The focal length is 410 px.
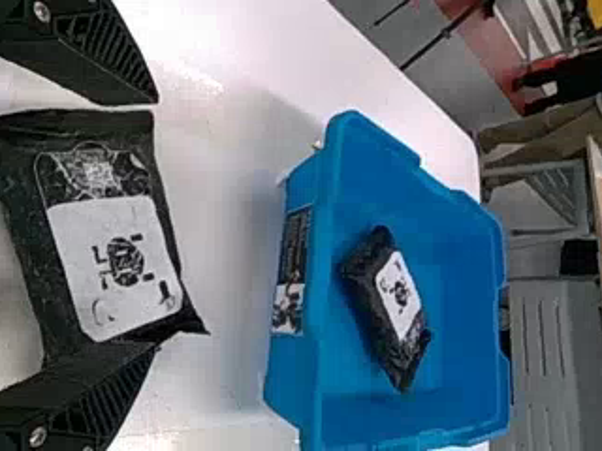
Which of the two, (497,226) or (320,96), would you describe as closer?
(320,96)

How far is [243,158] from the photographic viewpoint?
12.25 inches

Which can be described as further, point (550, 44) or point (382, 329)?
point (550, 44)

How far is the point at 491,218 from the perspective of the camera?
47.4 centimetres

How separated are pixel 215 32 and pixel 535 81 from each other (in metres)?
4.348

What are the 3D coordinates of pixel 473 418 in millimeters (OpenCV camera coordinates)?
(174, 196, 408)

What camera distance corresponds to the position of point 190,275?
0.268 meters

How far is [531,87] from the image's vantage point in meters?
3.941

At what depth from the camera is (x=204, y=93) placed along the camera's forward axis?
0.293m

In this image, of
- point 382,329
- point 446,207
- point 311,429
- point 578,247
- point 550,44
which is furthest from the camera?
point 550,44

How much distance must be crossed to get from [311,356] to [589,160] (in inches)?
75.49

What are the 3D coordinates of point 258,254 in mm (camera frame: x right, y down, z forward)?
(-32, 22, 310)

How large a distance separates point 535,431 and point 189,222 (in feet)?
6.392

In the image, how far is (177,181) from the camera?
268 mm

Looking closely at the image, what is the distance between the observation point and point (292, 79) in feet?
1.192

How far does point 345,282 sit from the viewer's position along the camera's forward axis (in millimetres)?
372

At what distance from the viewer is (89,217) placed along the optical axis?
0.642 ft

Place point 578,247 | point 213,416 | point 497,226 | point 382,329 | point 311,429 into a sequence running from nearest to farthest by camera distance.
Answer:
1. point 311,429
2. point 213,416
3. point 382,329
4. point 497,226
5. point 578,247

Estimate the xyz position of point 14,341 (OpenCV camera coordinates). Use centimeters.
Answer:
(-13.8, 5.6, 19.6)

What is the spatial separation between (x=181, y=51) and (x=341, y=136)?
12.7cm

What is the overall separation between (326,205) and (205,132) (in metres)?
0.102

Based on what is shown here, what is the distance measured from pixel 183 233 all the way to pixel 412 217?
273 mm

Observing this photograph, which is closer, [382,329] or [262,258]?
[262,258]
